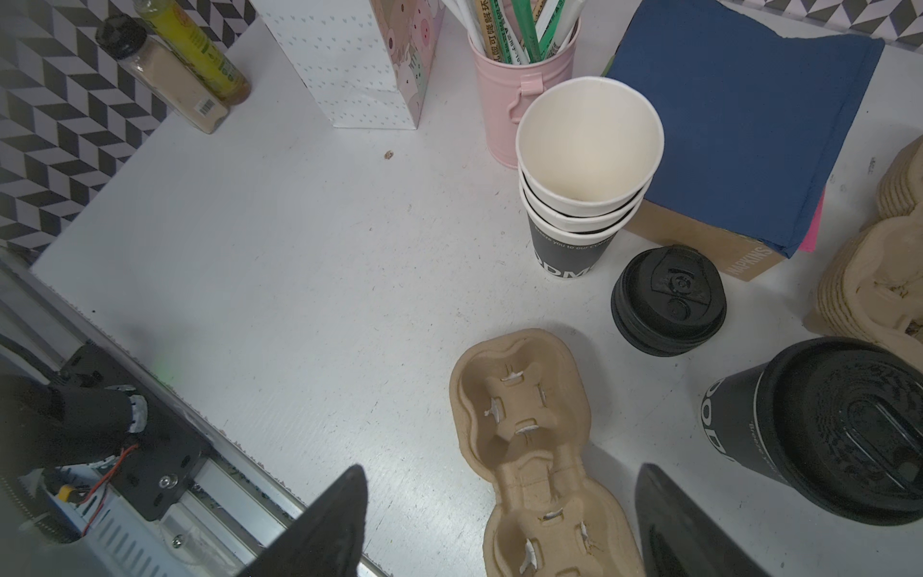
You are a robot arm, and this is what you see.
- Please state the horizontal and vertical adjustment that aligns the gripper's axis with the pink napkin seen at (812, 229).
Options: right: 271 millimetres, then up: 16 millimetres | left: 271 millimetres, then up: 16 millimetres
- right: 271 millimetres, then up: 16 millimetres
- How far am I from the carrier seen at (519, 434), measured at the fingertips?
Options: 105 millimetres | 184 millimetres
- 184 millimetres
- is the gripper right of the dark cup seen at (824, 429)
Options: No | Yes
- No
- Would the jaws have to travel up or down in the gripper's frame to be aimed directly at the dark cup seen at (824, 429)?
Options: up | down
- down
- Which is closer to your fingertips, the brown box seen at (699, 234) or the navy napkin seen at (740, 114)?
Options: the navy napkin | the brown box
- the brown box
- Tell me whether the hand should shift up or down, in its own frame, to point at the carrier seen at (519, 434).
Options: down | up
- down
